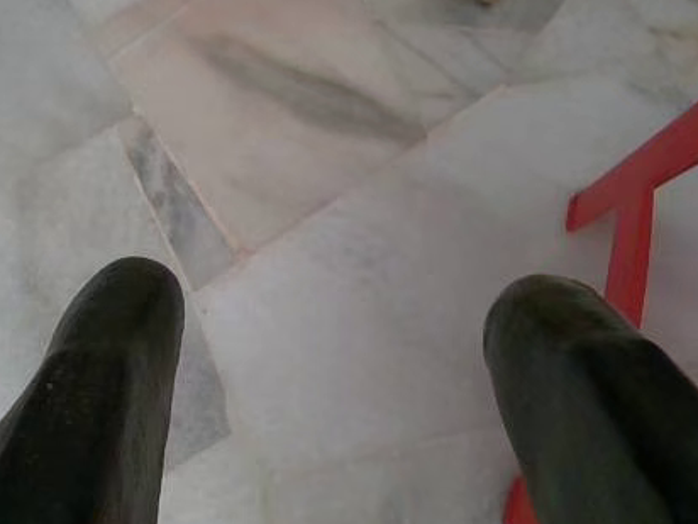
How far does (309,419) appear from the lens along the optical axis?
1.835ft

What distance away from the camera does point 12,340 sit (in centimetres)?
57.1

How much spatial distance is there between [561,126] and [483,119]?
74 millimetres

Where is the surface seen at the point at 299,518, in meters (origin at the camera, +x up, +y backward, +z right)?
(-0.199, -0.530, -0.039)

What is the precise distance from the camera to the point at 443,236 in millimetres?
631

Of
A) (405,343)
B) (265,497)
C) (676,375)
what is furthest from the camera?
(405,343)

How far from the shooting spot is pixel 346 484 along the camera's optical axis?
542 mm

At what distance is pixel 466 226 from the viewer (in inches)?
25.05

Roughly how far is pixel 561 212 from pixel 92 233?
0.429m

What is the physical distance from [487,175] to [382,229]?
114 millimetres

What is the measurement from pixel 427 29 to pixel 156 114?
0.287 m

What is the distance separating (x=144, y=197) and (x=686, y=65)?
55.0 centimetres

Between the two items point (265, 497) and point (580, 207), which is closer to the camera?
point (265, 497)

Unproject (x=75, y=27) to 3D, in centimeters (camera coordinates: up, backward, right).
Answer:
(24.2, -69.1, -28.3)

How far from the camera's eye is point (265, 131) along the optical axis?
66.0cm

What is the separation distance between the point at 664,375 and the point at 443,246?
21.95 inches

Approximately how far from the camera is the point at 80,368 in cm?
6.7

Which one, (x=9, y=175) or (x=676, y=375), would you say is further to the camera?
(x=9, y=175)

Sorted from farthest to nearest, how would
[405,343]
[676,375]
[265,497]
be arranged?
[405,343], [265,497], [676,375]

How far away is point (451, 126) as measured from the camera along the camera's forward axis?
2.211 ft

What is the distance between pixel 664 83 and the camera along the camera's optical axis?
70.7 cm

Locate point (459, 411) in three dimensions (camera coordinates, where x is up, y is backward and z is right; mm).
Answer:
(-122, -571, 89)

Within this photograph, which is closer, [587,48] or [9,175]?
[9,175]
